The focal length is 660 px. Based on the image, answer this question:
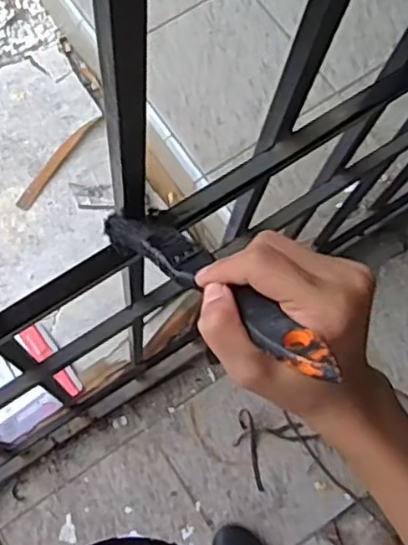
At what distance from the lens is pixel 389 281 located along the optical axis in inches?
43.85

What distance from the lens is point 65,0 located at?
121.8 cm

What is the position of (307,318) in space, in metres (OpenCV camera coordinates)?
(0.045, 0.020, 0.299)

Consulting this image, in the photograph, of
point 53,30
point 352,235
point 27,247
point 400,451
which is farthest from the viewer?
point 53,30

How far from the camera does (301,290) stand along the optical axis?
298 mm

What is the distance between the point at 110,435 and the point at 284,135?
820 mm

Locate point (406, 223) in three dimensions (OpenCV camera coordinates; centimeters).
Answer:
(33.6, -8.4, 114.0)

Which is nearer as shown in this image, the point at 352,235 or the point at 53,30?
the point at 352,235

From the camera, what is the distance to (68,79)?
4.183ft

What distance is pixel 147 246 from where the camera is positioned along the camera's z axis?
14.75 inches

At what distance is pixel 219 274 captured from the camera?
0.318 meters

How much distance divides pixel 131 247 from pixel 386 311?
0.799 m

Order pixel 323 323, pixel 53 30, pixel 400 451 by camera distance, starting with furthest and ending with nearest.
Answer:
1. pixel 53 30
2. pixel 400 451
3. pixel 323 323

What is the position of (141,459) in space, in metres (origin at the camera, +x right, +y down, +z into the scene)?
(-0.107, 0.315, 1.136)

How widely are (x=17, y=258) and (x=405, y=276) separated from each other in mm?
667

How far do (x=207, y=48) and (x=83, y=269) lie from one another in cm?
90.9

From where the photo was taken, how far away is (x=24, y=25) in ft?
4.300

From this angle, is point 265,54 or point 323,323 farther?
point 265,54

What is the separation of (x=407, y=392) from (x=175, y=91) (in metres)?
0.634

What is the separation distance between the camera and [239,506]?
1131 millimetres

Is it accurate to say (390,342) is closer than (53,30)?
Yes

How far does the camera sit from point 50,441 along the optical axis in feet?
3.633

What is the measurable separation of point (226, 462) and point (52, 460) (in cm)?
29.5
